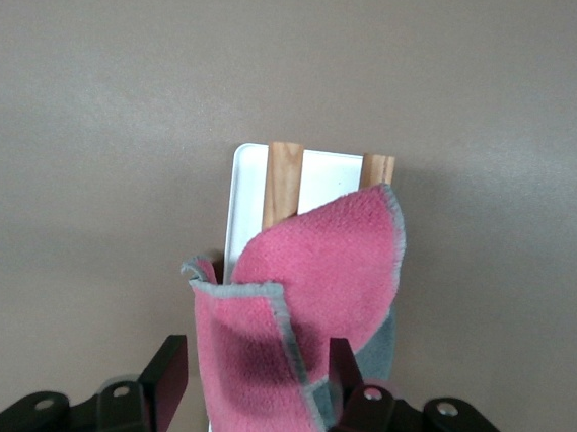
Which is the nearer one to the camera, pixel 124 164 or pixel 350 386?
pixel 350 386

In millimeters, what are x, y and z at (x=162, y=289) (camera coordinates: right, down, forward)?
(-95, 56, 296)

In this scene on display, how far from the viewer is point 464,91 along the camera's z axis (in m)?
0.280

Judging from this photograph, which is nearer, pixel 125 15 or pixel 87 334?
pixel 125 15

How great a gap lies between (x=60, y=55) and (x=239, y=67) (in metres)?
0.124

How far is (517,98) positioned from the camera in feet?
0.925

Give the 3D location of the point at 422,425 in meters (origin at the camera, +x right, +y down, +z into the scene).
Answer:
(0.037, 0.057, 0.107)

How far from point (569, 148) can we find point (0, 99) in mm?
409

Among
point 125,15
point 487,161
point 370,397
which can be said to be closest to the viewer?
point 370,397

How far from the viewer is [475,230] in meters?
0.295

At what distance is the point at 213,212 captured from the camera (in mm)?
288

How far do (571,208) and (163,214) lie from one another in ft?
0.995

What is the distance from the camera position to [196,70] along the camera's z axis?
27.3 centimetres

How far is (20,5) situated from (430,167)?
305mm

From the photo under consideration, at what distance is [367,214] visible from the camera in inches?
6.20

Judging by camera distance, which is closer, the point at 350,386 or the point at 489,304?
the point at 350,386

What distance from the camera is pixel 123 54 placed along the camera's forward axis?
0.270 m

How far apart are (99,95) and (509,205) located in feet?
1.008

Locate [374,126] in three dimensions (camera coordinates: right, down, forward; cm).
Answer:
(6.1, -6.4, 28.2)

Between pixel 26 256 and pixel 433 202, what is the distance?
306mm

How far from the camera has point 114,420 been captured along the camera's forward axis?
0.328 feet

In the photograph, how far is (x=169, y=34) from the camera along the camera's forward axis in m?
0.269

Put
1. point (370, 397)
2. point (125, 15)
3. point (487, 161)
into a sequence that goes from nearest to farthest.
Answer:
point (370, 397), point (125, 15), point (487, 161)
